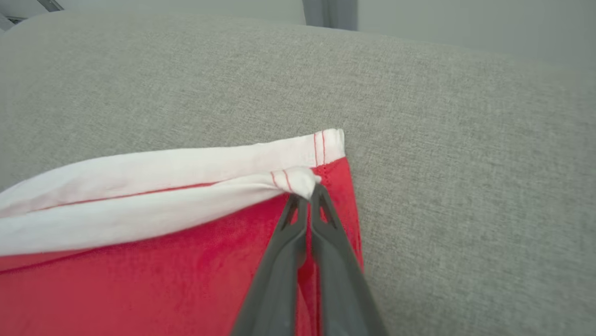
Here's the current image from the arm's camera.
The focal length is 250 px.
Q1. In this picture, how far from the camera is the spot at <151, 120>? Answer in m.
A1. roughly 0.182 m

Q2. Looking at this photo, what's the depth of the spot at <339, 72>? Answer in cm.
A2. roughly 18.1 cm

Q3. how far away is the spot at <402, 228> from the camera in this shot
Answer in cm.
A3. roughly 12.2 cm

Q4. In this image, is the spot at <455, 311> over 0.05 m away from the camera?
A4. yes

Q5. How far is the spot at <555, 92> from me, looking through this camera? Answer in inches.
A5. roughly 5.8 in

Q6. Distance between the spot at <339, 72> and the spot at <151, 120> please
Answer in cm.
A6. roughly 14.2 cm

